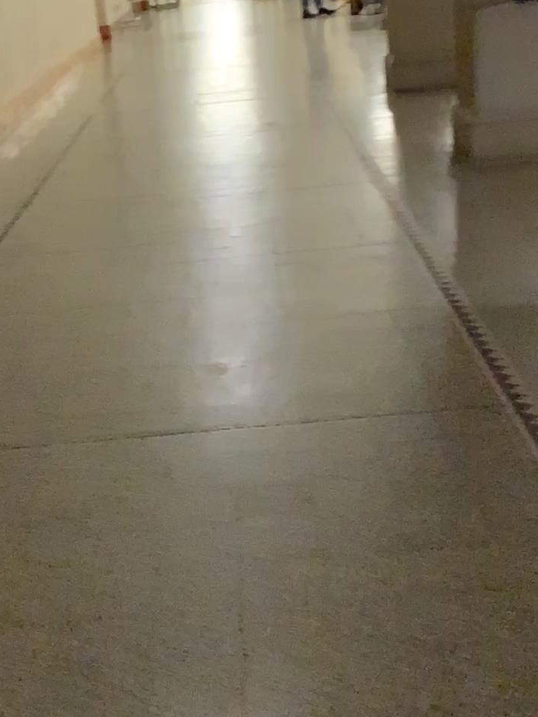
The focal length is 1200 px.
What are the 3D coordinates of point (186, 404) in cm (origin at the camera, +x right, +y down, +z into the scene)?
(-26, 15, 381)

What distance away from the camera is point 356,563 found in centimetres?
280

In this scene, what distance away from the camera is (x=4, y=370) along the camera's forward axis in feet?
13.8

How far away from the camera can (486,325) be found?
4256 mm

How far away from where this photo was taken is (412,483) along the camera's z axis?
3.17 metres

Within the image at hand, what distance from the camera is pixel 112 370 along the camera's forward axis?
4.14 m

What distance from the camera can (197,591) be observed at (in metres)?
2.73

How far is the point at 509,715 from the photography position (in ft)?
7.37

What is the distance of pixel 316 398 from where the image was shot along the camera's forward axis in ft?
12.4

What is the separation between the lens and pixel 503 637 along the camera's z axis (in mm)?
2486
